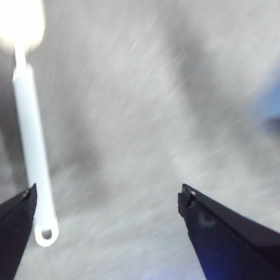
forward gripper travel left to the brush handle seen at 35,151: 118 mm
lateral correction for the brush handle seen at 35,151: left 70 mm
